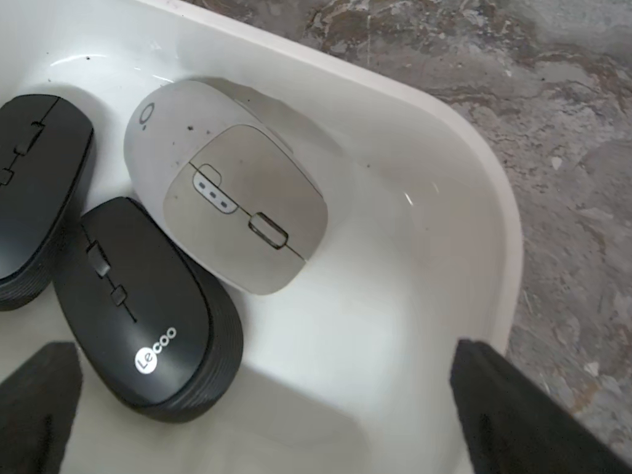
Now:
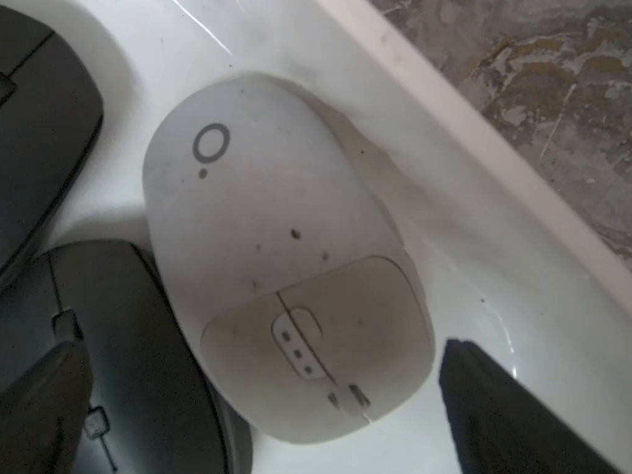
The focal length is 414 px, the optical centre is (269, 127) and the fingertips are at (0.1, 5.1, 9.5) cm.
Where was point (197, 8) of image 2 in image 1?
[132, 61]
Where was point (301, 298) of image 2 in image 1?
[202, 159]
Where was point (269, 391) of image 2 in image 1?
[210, 232]
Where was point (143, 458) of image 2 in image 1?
[151, 309]
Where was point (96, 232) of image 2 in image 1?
[105, 199]
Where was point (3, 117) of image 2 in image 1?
[40, 141]
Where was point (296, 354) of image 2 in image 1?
[212, 195]
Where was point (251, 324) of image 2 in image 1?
[182, 187]
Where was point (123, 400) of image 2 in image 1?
[132, 279]
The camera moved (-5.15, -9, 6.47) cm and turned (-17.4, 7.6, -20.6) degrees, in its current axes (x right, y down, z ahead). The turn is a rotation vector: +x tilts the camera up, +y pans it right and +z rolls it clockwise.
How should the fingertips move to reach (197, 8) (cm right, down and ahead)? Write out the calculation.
In image 1: (132, 61)
Lens distortion: small
Corrected for the turn = (132, 61) rotated by (17.4, -7.6, 20.6) degrees = (111, -150)
Disparity in y = -150 - 8 = -158 px
Pixels from centre = -150 - 127 = -277 px
Depth = (focal length * move down - pixels from centre * move ahead) / disparity = (414 * (-9) - (-277) * 6.47) / (-158) = (-3726 - (-1792.19)) / (-158) = -1933.81 / (-158) = 12.2 cm
Right of the camera: about -2.1 cm
Down from the camera: about -3.3 cm
From the fingertips = (right, down, depth) - fingertips = (-2.1, -3.3, 12.2) - (0.1, 5.1, 9.5) = (-2.2, -8.4, 2.7) cm
Would the fingertips close on that exact spot? no
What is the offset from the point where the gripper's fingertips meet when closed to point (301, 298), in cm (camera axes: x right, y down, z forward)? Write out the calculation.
In image 1: (202, 159)
Lens distortion: small
Corrected for the turn = (202, 159) rotated by (17.4, -7.6, 20.6) degrees = (158, -5)
Disparity in y = -5 - 298 = -303 px
Pixels from centre = -5 - 127 = -132 px
Depth = (focal length * move down - pixels from centre * move ahead) / disparity = (414 * (-9) - (-132) * 6.47) / (-303) = (-3726 - (-854.04)) / (-303) = -2871.96 / (-303) = 9.5 cm
Right of the camera: about 0.7 cm
Down from the camera: about 3.7 cm
From the fingertips = (right, down, depth) - fingertips = (0.7, 3.7, 9.5) - (0.1, 5.1, 9.5) = (0.6, -1.4, 0.0) cm
Would the fingertips close on that exact spot? maybe
